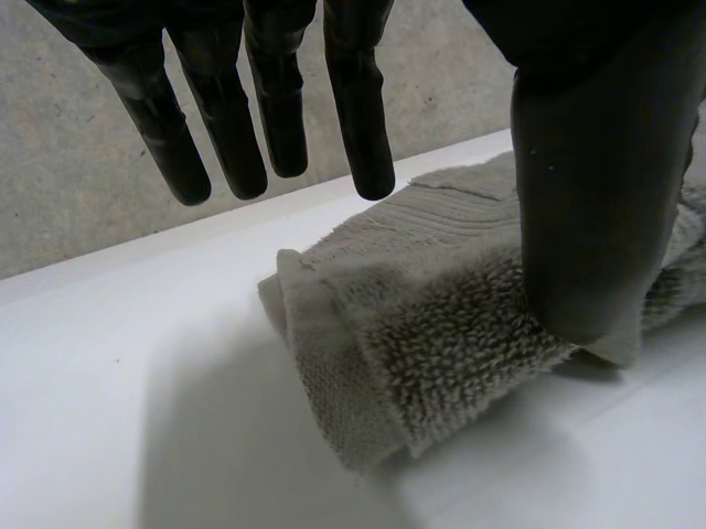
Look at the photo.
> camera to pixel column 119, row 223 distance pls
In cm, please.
54.6 cm
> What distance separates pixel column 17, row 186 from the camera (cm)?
49.6 cm
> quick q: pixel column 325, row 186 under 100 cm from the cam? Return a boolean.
True
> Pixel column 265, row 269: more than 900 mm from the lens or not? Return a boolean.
False
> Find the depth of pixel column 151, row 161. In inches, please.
21.4 in
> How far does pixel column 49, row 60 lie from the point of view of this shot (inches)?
18.8 in
